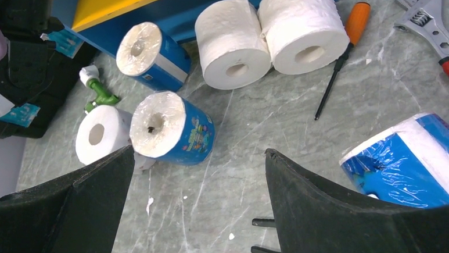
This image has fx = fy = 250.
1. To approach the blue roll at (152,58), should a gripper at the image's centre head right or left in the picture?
Left
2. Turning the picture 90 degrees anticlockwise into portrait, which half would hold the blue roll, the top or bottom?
Bottom
